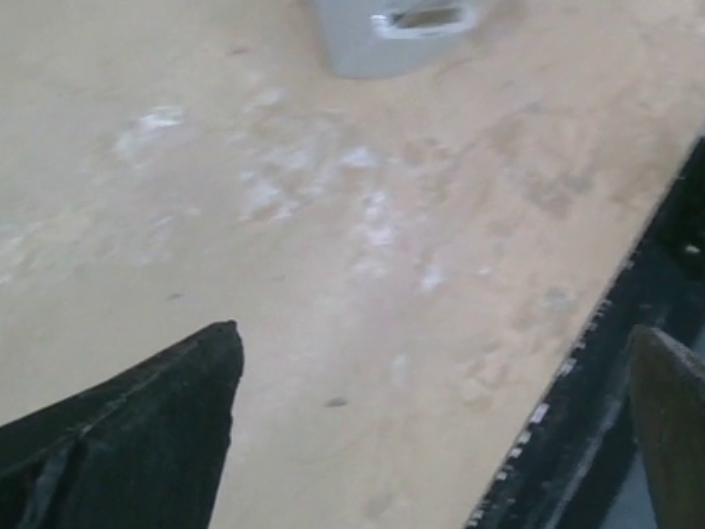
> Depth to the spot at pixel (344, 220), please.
~50.1 cm.
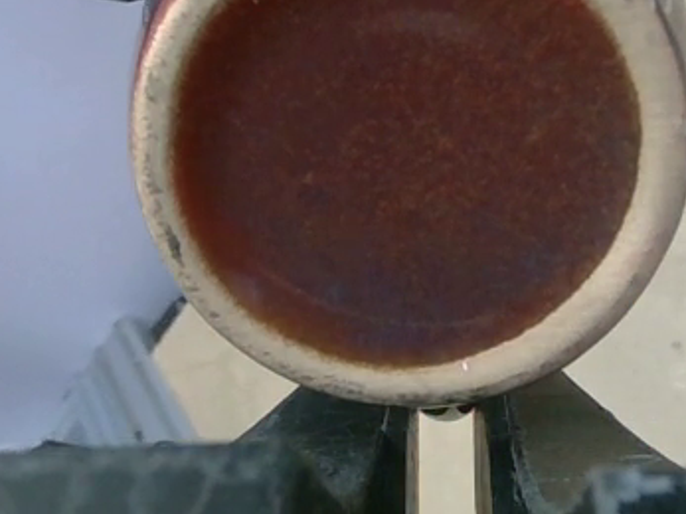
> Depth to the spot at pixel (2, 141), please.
~71.8 cm.
